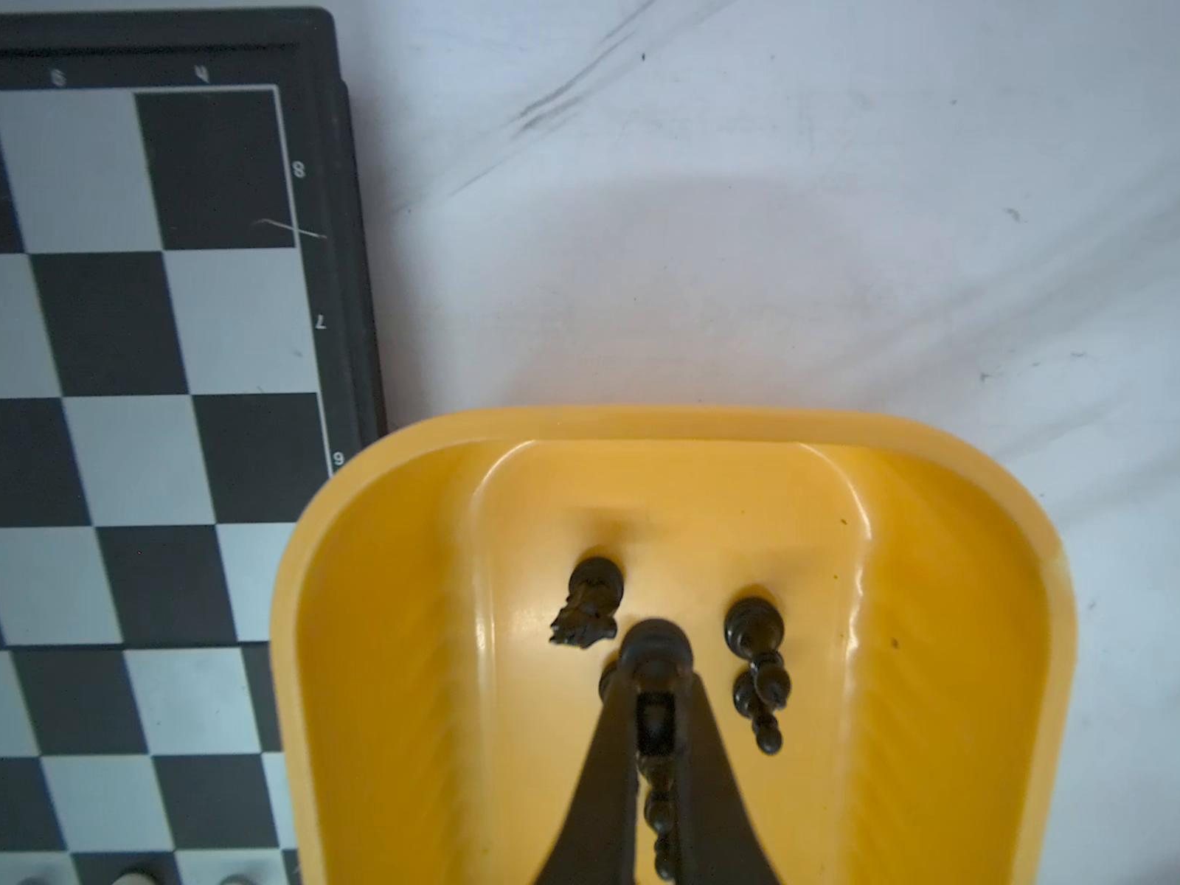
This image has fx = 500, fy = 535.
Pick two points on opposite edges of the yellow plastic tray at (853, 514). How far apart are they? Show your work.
Real size ≈ 16.0 cm
Edges: (272, 646), (1074, 646)
Apparent size = 1074 − 272 = 802 px
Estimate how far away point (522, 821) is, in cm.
18.2
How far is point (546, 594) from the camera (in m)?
0.165
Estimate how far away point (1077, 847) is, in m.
0.188
